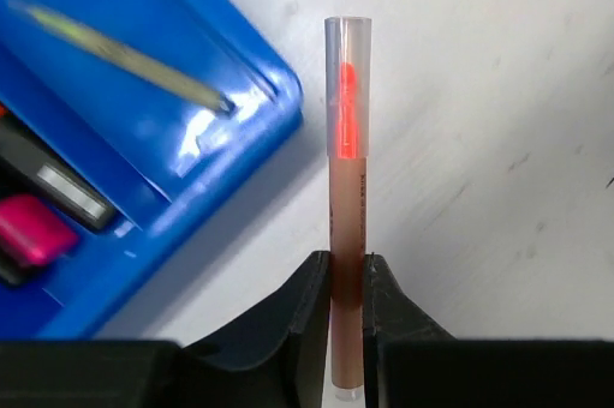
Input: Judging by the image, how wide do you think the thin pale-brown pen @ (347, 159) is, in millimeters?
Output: 10 mm
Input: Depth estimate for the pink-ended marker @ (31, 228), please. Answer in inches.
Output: 9.4 in
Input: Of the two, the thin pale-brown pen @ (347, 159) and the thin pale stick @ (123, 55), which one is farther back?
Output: the thin pale stick
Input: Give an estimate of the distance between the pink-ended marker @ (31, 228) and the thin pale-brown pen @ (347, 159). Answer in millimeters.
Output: 201 mm
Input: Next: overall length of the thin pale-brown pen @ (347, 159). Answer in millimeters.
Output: 112 mm
